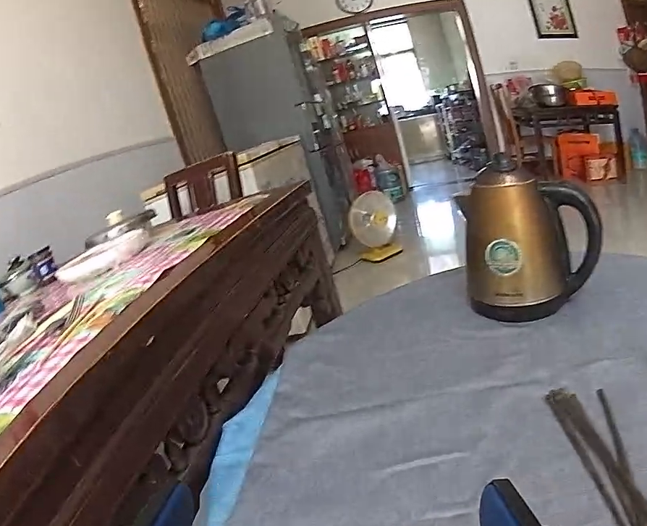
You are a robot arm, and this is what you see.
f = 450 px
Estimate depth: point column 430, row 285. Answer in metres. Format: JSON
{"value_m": 0.801}

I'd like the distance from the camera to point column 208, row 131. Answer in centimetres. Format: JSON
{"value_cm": 294.3}

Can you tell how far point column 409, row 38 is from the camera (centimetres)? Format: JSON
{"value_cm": 451.1}

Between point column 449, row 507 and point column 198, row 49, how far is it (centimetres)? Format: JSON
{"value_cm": 326.6}

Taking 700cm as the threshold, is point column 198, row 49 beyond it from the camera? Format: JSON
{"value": false}

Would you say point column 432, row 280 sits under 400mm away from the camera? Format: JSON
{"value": false}

